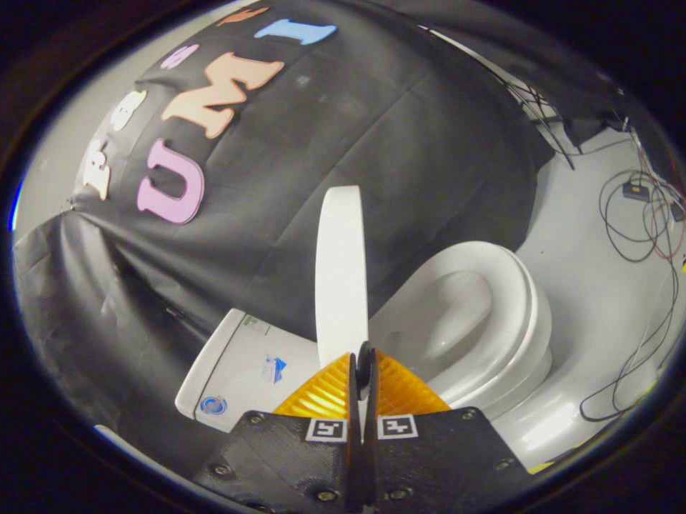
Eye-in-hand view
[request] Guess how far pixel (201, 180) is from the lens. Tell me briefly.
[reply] 649 millimeters from the camera.
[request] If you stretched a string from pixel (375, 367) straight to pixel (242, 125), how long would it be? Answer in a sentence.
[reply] That's roughly 780 millimeters.
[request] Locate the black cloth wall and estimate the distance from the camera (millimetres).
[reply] (363, 143), 576 millimeters
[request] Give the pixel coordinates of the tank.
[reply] (241, 364)
